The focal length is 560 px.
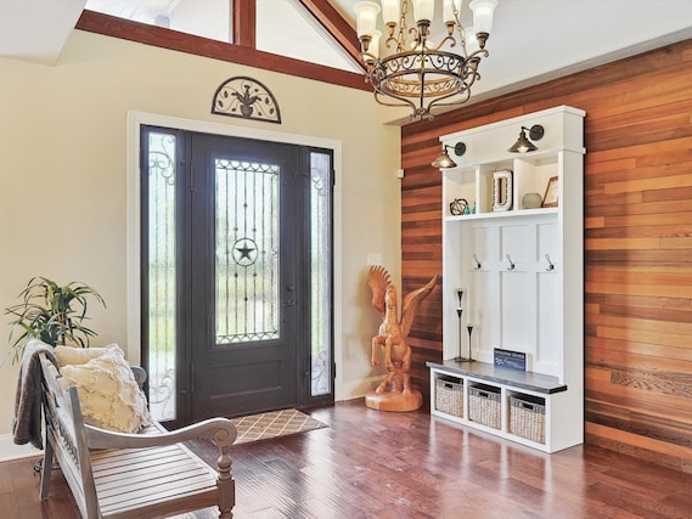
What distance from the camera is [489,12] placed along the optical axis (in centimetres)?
279

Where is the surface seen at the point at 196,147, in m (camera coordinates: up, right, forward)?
(0.87, -1.16, 4.36)

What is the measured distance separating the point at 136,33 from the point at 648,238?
384 cm

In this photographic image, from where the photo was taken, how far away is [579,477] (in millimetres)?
3319

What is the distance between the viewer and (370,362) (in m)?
5.34

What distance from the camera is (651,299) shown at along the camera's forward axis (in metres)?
3.58

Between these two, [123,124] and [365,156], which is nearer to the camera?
[123,124]

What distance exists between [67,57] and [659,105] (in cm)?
395

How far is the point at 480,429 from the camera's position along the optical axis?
4.20 meters

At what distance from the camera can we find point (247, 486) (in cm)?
322

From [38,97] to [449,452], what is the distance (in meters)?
3.65

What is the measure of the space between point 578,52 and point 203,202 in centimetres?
292

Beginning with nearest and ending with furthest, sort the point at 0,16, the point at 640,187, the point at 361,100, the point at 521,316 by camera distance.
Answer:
the point at 0,16 < the point at 640,187 < the point at 521,316 < the point at 361,100

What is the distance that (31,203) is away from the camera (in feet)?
12.4

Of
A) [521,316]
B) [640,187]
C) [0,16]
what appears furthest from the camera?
[521,316]

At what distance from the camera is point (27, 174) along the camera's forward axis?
377 centimetres

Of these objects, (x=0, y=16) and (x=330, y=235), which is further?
(x=330, y=235)

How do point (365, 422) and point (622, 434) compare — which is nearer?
point (622, 434)

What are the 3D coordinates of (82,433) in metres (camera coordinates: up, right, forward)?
(-0.62, -0.94, 2.00)

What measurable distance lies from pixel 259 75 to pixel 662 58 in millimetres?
2970

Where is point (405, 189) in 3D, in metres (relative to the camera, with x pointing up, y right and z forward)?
(0.69, 0.59, 5.50)

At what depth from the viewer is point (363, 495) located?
10.2 feet

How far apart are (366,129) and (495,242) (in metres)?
1.66
